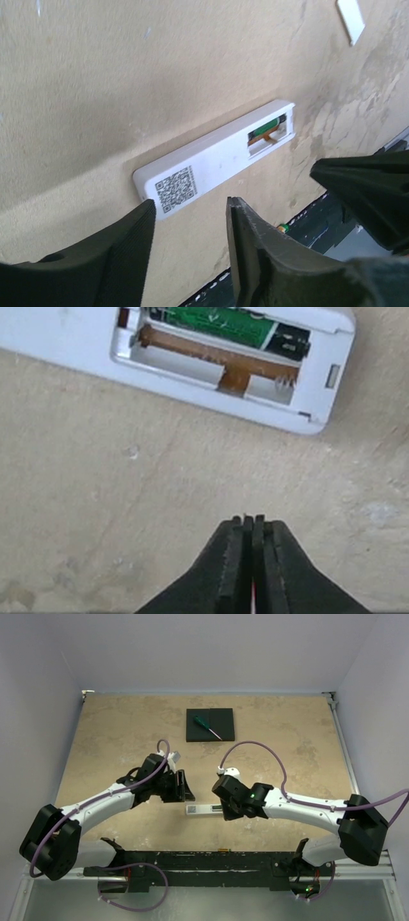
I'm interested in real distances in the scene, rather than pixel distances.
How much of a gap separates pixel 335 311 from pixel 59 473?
0.108 metres

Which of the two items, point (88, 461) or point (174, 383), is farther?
point (88, 461)

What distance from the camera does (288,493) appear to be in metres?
0.200

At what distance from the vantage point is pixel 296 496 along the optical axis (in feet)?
0.656

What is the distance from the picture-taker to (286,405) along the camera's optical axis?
0.549ft

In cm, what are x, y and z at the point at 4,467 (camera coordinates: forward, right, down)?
(21.7, -6.6, 0.2)

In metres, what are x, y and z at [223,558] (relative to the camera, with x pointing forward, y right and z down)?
(0.114, 0.004, 0.017)

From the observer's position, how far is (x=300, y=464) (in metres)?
0.195

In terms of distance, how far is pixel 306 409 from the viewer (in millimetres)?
167

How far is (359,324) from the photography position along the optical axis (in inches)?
6.84

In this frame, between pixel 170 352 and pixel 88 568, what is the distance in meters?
0.090

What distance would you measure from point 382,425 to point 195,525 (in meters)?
0.070

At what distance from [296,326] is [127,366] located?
0.047 m

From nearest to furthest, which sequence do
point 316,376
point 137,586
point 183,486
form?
point 316,376 → point 183,486 → point 137,586

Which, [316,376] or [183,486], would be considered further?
[183,486]

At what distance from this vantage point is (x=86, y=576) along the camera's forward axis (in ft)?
0.750

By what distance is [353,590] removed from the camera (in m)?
0.210

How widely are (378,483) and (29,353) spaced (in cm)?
11.0

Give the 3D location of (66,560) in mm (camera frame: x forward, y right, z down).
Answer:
(228, -47, 34)

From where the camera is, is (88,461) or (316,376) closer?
(316,376)

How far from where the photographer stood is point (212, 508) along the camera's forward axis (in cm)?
20.8

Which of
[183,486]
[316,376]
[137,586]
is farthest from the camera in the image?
[137,586]

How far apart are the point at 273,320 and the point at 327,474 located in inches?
2.26
